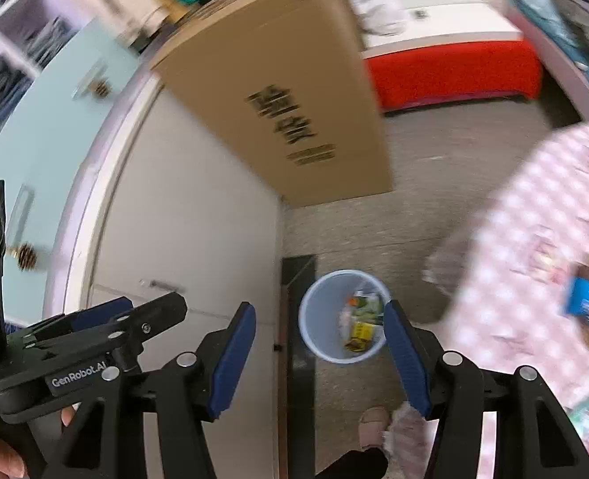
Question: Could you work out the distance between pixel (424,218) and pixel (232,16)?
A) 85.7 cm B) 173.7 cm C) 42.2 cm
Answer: A) 85.7 cm

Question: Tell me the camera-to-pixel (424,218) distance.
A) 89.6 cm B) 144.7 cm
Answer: A) 89.6 cm

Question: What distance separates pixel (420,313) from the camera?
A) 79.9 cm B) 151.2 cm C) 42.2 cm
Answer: A) 79.9 cm

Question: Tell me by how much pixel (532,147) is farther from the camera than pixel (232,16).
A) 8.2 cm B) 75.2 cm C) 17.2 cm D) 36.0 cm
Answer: D) 36.0 cm

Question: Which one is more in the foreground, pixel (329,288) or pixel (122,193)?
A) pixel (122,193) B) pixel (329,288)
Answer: A) pixel (122,193)

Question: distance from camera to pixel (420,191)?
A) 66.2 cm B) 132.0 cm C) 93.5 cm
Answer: C) 93.5 cm

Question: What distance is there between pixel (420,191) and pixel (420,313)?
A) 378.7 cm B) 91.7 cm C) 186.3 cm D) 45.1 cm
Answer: D) 45.1 cm

